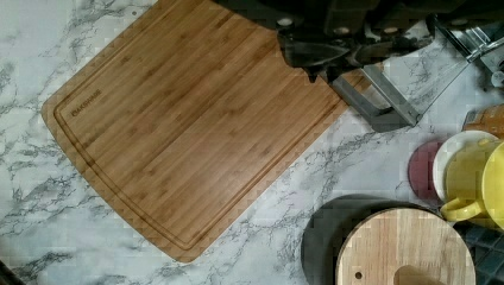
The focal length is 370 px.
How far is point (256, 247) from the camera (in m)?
0.512
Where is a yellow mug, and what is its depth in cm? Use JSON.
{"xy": [474, 183], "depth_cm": 38.2}
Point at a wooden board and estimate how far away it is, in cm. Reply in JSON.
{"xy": [190, 125], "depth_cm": 50.5}
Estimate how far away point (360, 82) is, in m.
0.521
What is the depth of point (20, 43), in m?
0.507
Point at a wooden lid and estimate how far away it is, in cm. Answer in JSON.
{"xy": [403, 249], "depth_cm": 37.0}
